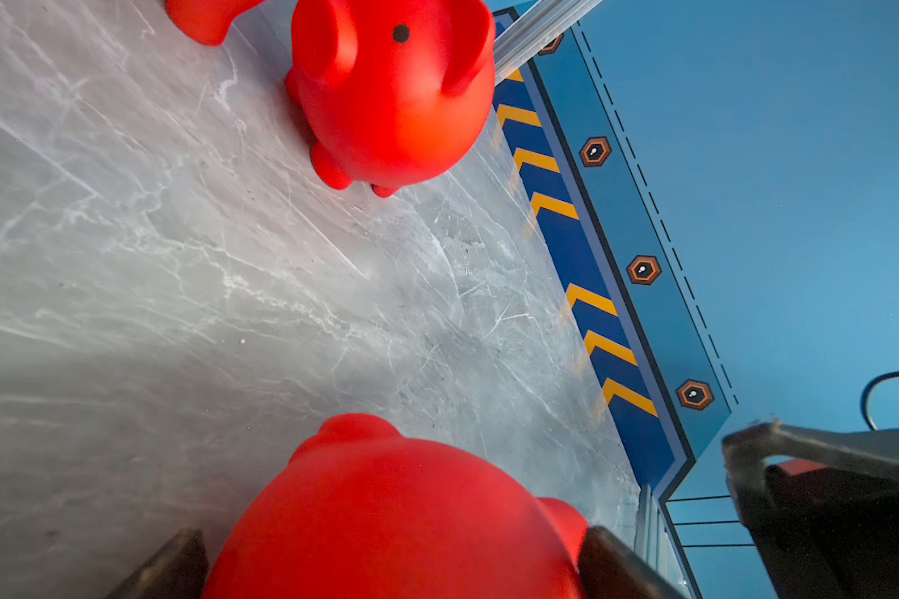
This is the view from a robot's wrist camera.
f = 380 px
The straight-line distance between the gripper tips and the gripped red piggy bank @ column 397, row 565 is 1.1in.
